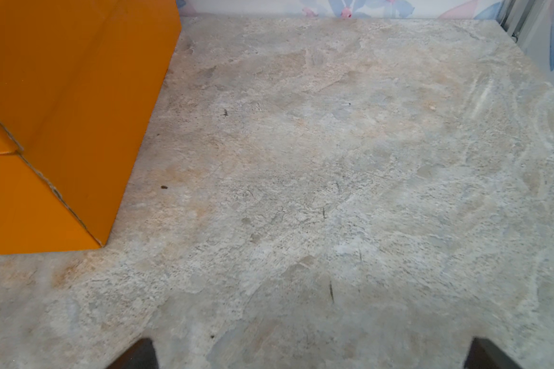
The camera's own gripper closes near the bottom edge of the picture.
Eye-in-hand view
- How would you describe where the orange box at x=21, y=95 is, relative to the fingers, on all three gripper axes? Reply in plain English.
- The move is 12.0 cm left, 5.7 cm up and 6.4 cm forward.
